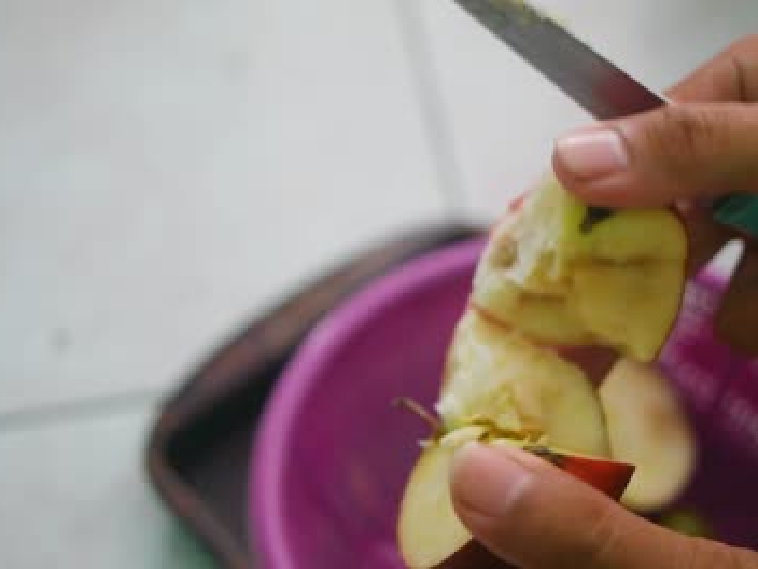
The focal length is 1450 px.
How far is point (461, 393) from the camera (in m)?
0.41
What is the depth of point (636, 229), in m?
0.37
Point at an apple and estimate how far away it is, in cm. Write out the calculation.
Location: (584, 272)
Endpoints: (481, 259), (683, 287)
Apparent size = sqrt((683 - 481)^2 + (287 - 259)^2) = 204 px
True size: about 5.5 cm
Depth = focal length * true size / apparent size = 1450 * 5.5 / 204 = 39.1 cm
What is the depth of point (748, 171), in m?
0.37
